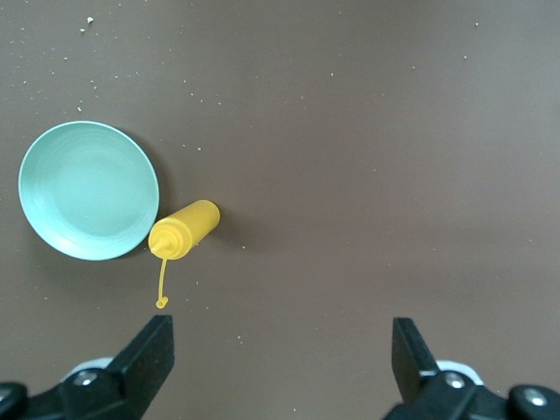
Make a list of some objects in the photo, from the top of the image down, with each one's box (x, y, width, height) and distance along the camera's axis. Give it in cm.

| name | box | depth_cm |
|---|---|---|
| turquoise plate | [18, 122, 141, 139] | 54.2 |
| yellow squeeze bottle | [149, 200, 71, 109] | 40.0 |

